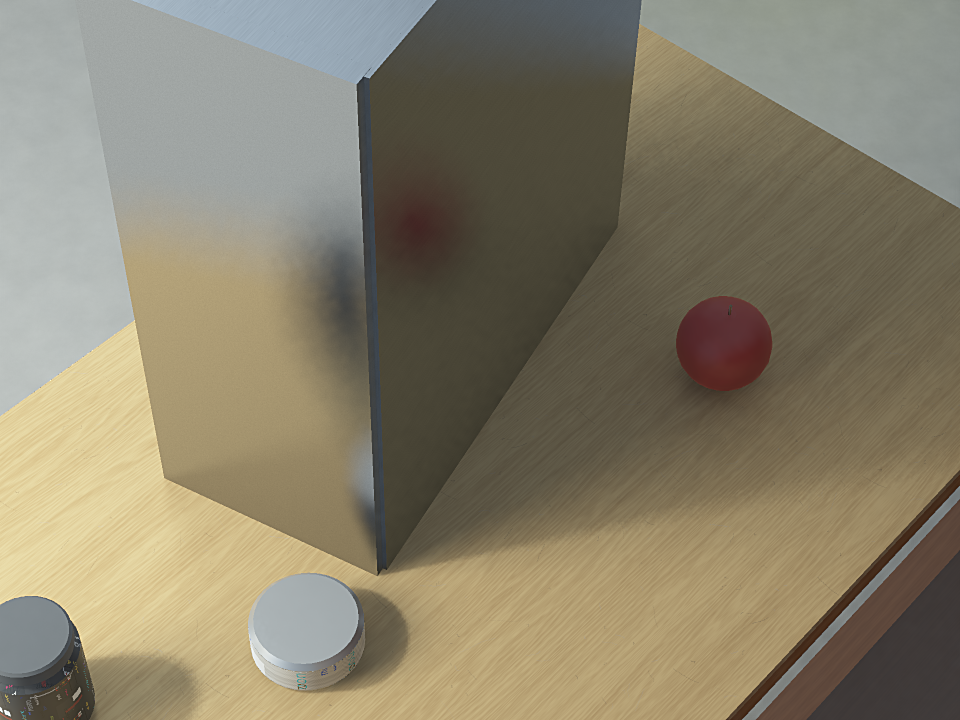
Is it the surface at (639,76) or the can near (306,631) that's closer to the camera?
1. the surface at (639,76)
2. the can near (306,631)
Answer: 2
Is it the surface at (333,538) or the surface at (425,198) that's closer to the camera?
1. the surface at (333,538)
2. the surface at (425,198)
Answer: 2
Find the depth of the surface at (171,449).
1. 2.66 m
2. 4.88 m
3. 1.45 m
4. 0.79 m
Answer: 3
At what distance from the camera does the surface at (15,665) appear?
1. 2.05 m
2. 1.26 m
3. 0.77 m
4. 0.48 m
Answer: 2
